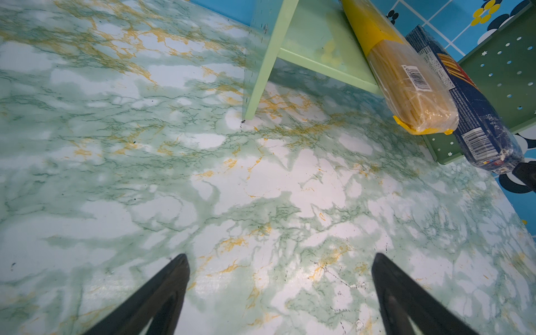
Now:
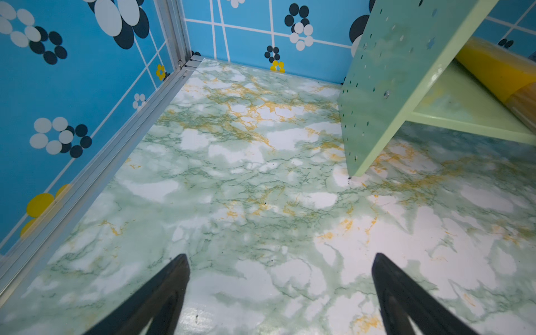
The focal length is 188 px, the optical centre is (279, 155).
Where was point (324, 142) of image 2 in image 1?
[222, 84]
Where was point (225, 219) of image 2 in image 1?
[72, 158]
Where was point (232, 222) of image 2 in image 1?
[82, 162]
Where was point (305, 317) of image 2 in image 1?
[168, 246]
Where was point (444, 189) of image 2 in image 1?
[326, 135]
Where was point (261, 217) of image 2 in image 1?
[127, 156]
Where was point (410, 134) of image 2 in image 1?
[310, 87]
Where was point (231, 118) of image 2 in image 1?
[95, 40]
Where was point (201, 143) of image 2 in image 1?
[37, 65]
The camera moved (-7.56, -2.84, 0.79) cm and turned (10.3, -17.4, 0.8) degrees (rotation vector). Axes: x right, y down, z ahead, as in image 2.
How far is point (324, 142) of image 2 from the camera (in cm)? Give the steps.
In image 1: (222, 84)
Lens distortion: small
Without the rotation = (222, 84) rotated by (-10.3, 17.4, -0.8) degrees = (281, 123)
Disparity in x = 281 - 324 = -43 px
Pixels from centre = 281 - 279 = 2 px
Depth = (focal length × move right - pixels from centre × move ahead) / disparity = (188 × (-7.56) - 2 × 0.79) / (-43) = (-1421.28 - 1.58) / (-43) = -1422.86 / (-43) = 33.1 cm
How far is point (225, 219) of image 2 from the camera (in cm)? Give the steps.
In image 1: (72, 158)
Lens distortion: small
Without the rotation = (72, 158) rotated by (-10.3, 17.4, -0.8) degrees = (167, 190)
Disparity in x = 167 - 225 = -58 px
Pixels from centre = 167 - 279 = -112 px
Depth = (focal length × move right - pixels from centre × move ahead) / disparity = (188 × (-7.56) - (-112) × 0.79) / (-58) = (-1421.28 - (-88.48)) / (-58) = -1332.8 / (-58) = 23.0 cm
